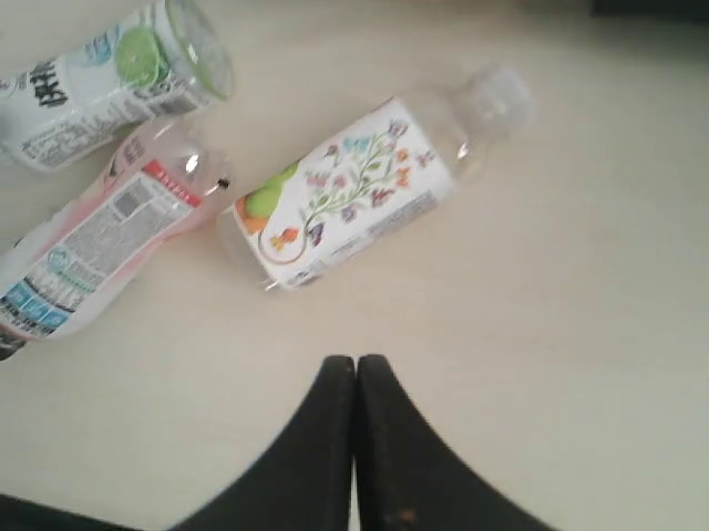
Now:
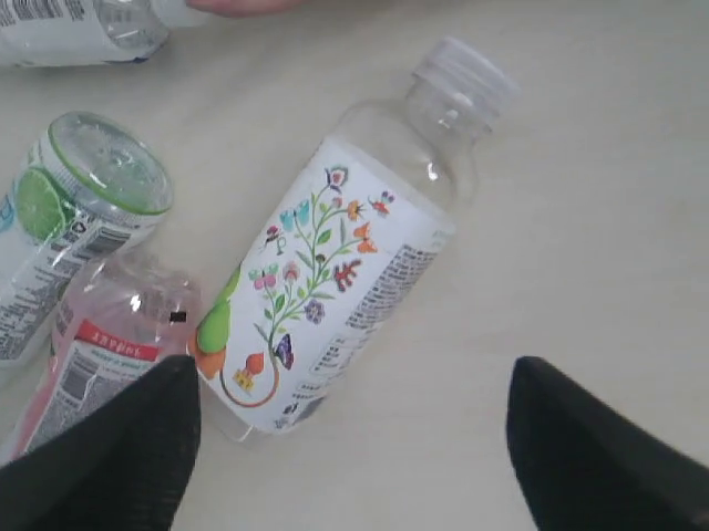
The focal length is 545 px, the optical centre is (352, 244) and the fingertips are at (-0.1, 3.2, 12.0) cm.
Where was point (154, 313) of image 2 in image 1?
[206, 174]
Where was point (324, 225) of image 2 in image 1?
[376, 158]
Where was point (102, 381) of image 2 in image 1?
[150, 209]
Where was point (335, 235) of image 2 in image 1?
[382, 167]
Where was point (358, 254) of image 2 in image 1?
[395, 186]
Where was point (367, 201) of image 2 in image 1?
[414, 153]
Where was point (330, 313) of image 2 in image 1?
[359, 219]
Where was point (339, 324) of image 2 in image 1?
[362, 228]
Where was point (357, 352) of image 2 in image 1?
[357, 254]
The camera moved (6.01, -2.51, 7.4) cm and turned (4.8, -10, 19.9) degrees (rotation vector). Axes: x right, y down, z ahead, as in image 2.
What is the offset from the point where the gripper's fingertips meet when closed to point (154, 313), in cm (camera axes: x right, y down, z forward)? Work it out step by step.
Match in image 1: (206, 174)
Lens distortion: small
With the camera's turn undone = (206, 174) rotated by (-4.8, 10, -19.9) degrees = (296, 257)
Disparity in x = 296 - 154 = 142 px
Pixels from centre = 296 - 352 = -56 px
Depth = (focal length × move right - pixels from centre × move ahead) / disparity = (545 × 6.01 - (-56) × 7.4) / 142 = (3275.45 - (-414.4)) / 142 = 3689.85 / 142 = 26.0 cm
Right of the camera = (x - centre x) × depth / focal length = (154 - 352) × 26.0 / 545 = -9.4 cm
Down from the camera = (y - centre y) × depth / focal length = (313 - 244) × 26.0 / 545 = 3.3 cm
Offset = (right, down, depth) - fingertips = (-9.4, 3.3, 26.0) - (-0.1, 3.2, 12.0) = (-9.3, 0.1, 14.0) cm
Between the fingers? no
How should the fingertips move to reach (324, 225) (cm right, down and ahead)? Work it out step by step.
Match in image 1: (376, 158)
Lens distortion: small
With the camera's turn undone = (376, 158) rotated by (-4.8, 10, -19.9) degrees = (447, 183)
Disparity in x = 447 - 324 = 123 px
Pixels from centre = 447 - 352 = 95 px
Depth = (focal length × move right - pixels from centre × move ahead) / disparity = (545 × 6.01 - 95 × 7.4) / 123 = (3275.45 - 703) / 123 = 2572.45 / 123 = 20.9 cm
Right of the camera = (x - centre x) × depth / focal length = (324 - 352) × 20.9 / 545 = -1.1 cm
Down from the camera = (y - centre y) × depth / focal length = (225 - 244) × 20.9 / 545 = -0.7 cm
Offset = (right, down, depth) - fingertips = (-1.1, -0.7, 20.9) - (-0.1, 3.2, 12.0) = (-1.0, -3.9, 8.9) cm
Between the fingers? no
